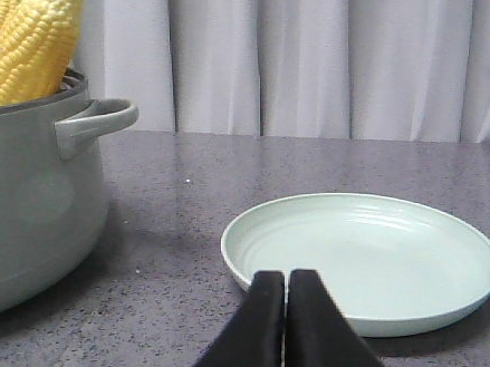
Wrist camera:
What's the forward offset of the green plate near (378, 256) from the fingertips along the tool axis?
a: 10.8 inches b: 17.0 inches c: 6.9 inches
a: 10.8 inches
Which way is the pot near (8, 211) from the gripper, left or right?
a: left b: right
a: left
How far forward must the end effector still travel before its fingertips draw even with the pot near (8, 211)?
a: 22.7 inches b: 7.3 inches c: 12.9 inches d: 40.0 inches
b: 7.3 inches
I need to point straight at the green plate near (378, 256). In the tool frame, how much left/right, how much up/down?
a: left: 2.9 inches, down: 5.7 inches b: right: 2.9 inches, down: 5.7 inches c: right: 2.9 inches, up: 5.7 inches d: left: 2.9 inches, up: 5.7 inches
b: right: 2.9 inches, down: 5.7 inches
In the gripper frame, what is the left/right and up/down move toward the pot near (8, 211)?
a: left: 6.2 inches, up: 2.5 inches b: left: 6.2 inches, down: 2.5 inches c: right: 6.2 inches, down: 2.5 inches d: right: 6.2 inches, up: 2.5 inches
b: left: 6.2 inches, down: 2.5 inches
